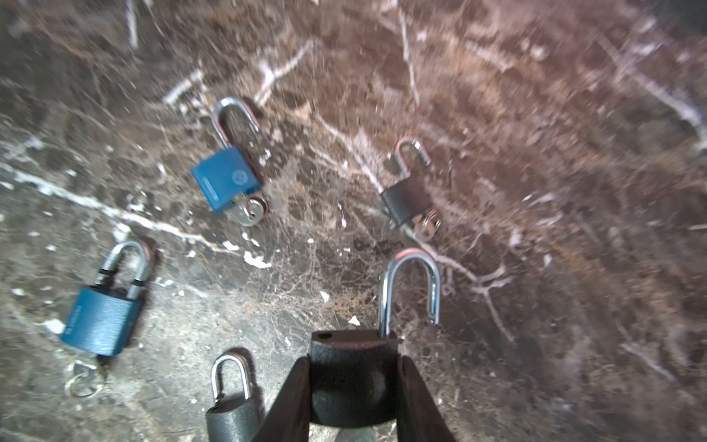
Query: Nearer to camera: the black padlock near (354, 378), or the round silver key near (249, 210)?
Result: The black padlock is closest.
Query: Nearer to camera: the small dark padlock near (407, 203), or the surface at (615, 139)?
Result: The small dark padlock near (407, 203) is closest.
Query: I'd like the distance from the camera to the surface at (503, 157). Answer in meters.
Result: Its depth is about 0.212 meters.
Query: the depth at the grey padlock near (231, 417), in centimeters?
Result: 16.1 centimeters, roughly.
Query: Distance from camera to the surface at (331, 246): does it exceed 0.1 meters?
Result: yes
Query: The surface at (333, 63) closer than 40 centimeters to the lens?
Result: yes
